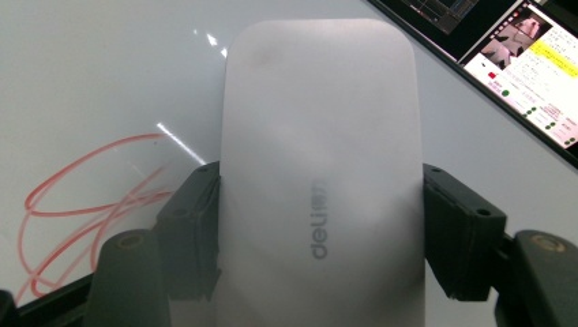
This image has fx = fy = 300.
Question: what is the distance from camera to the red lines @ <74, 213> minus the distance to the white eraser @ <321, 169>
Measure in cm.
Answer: 3.4 centimetres

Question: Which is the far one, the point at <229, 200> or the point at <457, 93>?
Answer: The point at <457, 93>

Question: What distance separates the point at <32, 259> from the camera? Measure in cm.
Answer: 11.7 centimetres

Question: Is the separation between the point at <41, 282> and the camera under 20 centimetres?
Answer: Yep

